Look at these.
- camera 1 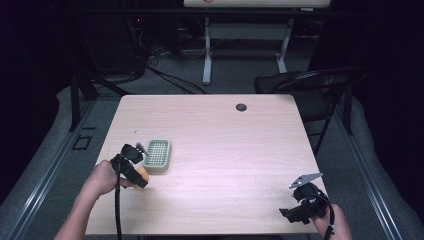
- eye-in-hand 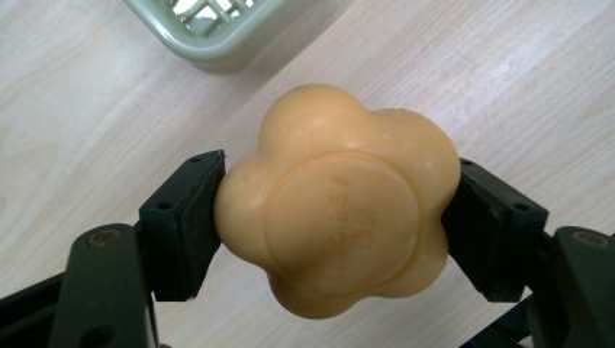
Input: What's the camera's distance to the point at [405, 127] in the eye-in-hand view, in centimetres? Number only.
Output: 7.8
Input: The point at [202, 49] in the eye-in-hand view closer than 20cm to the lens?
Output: Yes.
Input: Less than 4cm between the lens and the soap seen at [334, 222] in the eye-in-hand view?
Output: No.
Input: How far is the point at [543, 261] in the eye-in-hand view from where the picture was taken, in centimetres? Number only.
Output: 6.9
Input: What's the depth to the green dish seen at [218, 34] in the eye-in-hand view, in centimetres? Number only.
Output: 11.8
